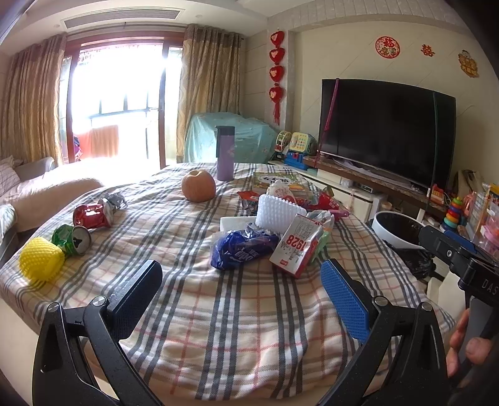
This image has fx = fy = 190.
Q1. Give an estimate of the distance between the crushed red can at pixel (90, 216) and the blue wrapper at pixel (238, 247).
a. 52.0 cm b. 33.2 cm
A1. b

Q2. When you look at this photo, can you tell me which of the two, the purple flask at pixel (224, 131) or the blue wrapper at pixel (238, 247), is positioned farther away from the camera that took it?
a. the blue wrapper b. the purple flask
A2. b

Q3. Estimate the physical length of the blue wrapper at pixel (238, 247) from the picture.
a. 10.5 cm b. 16.9 cm
A3. a

